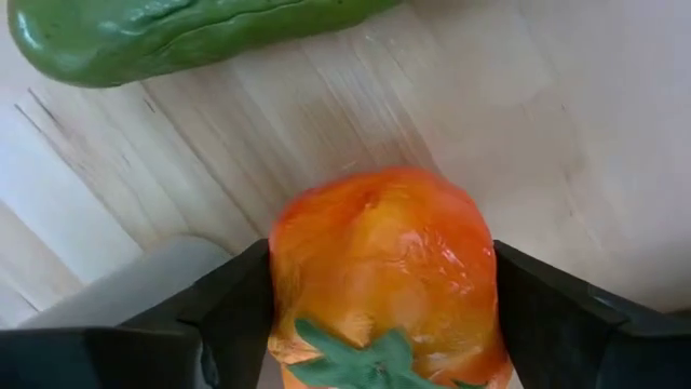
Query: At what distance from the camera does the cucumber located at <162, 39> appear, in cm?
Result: Around 8.7 cm.
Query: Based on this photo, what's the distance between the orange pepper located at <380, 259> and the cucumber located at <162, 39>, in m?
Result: It comes to 0.077 m.
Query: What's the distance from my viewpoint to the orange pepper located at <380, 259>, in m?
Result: Approximately 0.082 m.
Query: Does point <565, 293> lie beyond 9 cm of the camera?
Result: no
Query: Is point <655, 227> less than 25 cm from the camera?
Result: yes
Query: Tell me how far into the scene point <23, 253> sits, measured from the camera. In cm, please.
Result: 16.9 cm from the camera.
